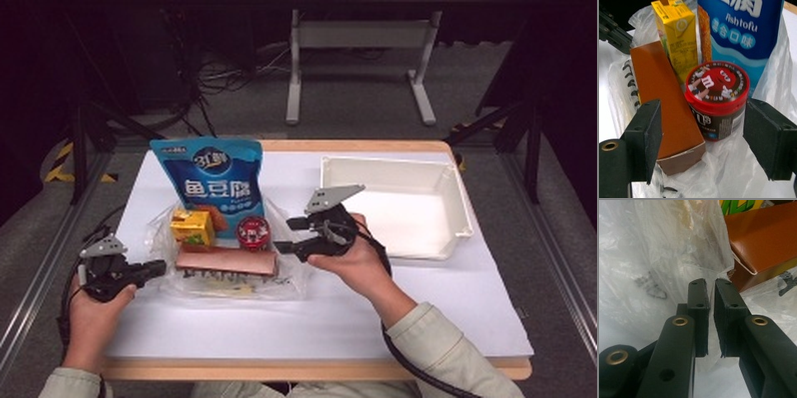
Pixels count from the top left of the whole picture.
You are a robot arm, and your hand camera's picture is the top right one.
d_depth(the tub near column 717, row 94, point column 643, row 118): 9.3 cm.
foreground pick, point column 615, row 55 vs point column 697, row 118: Point column 697, row 118.
sensor-to-point column 669, row 28 distance: 21.2 cm.
distance from camera to point column 651, row 29: 28.5 cm.
